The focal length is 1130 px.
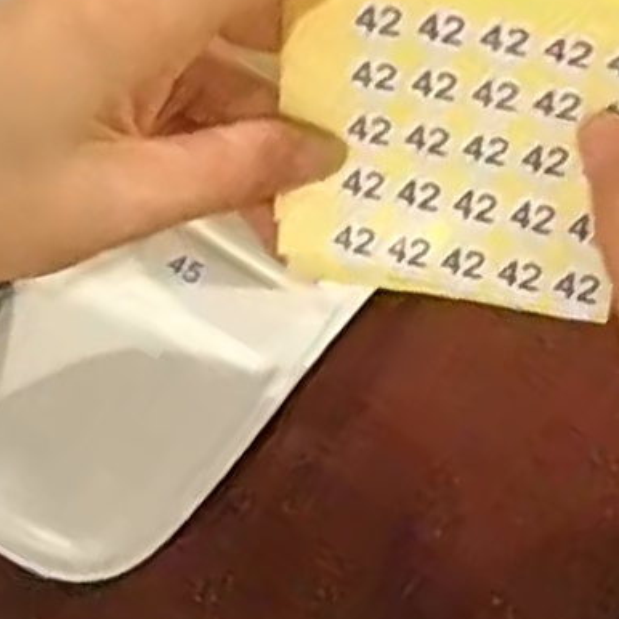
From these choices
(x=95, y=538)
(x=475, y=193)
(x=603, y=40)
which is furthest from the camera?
(x=95, y=538)

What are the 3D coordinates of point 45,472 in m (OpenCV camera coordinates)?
(-0.074, 0.046, 0.317)

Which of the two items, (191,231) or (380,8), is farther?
(191,231)

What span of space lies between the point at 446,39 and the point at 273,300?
0.344 ft

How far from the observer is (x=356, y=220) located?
11.19 inches

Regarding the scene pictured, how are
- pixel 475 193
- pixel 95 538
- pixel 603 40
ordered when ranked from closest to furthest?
pixel 603 40 < pixel 475 193 < pixel 95 538

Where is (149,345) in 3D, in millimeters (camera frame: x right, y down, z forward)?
(-46, 11, 330)

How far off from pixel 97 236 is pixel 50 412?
0.283 feet

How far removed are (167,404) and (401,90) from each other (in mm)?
114

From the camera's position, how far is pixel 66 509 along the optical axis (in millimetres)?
313

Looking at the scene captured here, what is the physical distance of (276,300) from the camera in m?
0.334

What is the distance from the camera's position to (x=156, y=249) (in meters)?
0.336

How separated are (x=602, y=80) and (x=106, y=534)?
17.4 centimetres

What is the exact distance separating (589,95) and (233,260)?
0.399 ft

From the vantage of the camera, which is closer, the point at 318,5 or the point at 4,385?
the point at 318,5

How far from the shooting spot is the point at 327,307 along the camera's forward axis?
0.332 metres

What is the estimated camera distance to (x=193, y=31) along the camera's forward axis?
0.240m

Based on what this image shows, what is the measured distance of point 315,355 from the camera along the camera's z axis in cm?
33.1

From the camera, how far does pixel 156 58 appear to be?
240 mm

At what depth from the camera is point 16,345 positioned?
0.327 metres

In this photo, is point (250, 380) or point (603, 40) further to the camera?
point (250, 380)

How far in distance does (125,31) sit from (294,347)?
12.1 cm

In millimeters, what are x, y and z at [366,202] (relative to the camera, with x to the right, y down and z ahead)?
(14, -26, 282)
